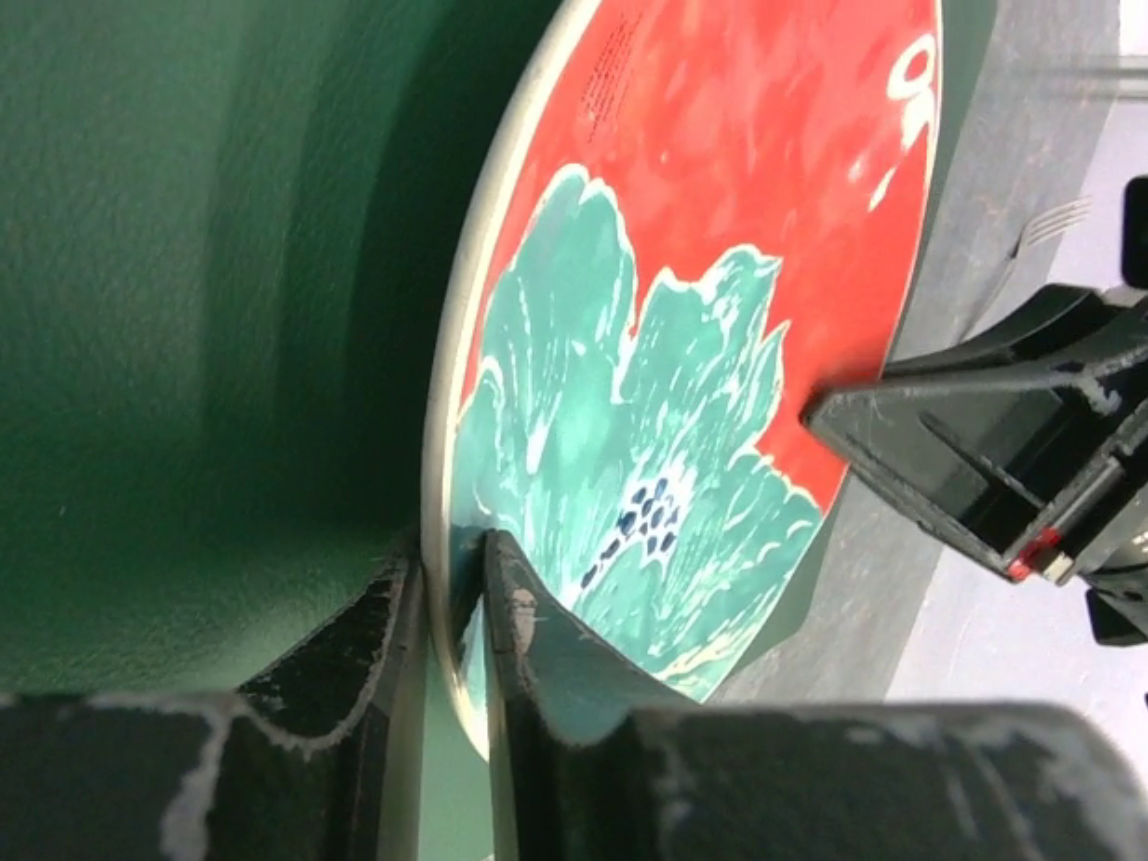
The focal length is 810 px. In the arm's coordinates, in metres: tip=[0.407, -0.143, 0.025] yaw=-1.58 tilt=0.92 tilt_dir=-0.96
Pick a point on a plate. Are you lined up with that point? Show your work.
Plate: pixel (693, 237)
Spot straight below the gripper: (402, 524)
Error right in the image ≈ 0.080 m
Error up in the image ≈ 0.049 m
Image right, in the arm's axes = (cos(yaw), sin(yaw)) = (cos(-1.58), sin(-1.58)) = (-0.009, -1.000)
Image up, in the arm's axes = (-sin(yaw), cos(yaw)) = (1.000, -0.009)
Move = error right * image right + error up * image up = 0.080 * (-0.009, -1.000) + 0.049 * (1.000, -0.009) = (0.048, -0.080) m
Goal = tip + move = (0.407, -0.143) + (0.048, -0.080) = (0.455, -0.223) m
Length of the move = sqrt(0.048^2 + (-0.080)^2) = 0.093 m
Lined up (within 0.02 m)? 0.093 >= 0.02, so no
